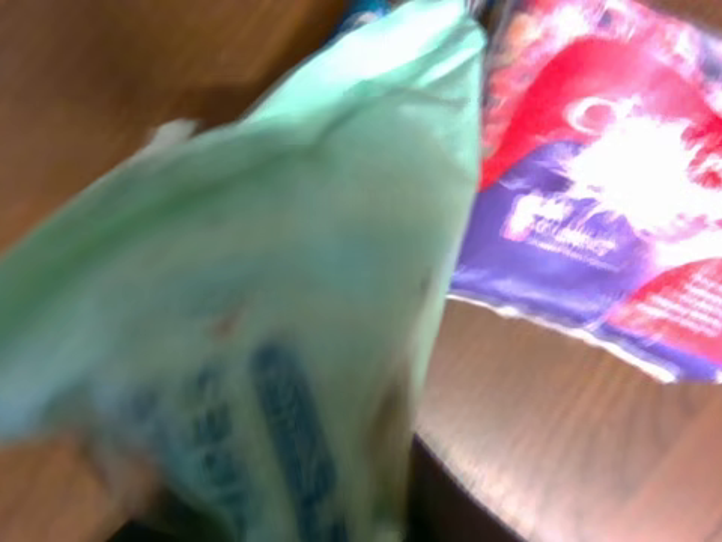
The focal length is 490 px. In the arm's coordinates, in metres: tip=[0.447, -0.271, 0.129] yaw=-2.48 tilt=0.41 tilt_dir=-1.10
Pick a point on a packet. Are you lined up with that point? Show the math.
Packet: pixel (617, 250)
Spot straight below the gripper: (267, 336)
Error right in the picture ≈ 0.128 m
Error up in the picture ≈ 0.040 m
Picture right, in the arm's axes = (cos(yaw), sin(yaw)) = (cos(-2.48), sin(-2.48)) = (-0.789, -0.614)
Picture up, in the arm's axes = (-sin(yaw), cos(yaw)) = (0.614, -0.789)
Move = error right · picture right + error up · picture up = 0.128 · (-0.789, -0.614) + 0.040 · (0.614, -0.789) = (-0.076, -0.110) m
Target = tip + move = (0.447, -0.271) + (-0.076, -0.110) = (0.371, -0.381) m
Length of the move = √((-0.076)² + (-0.110)²) = 0.134 m
Lined up (within 0.02 m)? 0.134 ≥ 0.02, so no
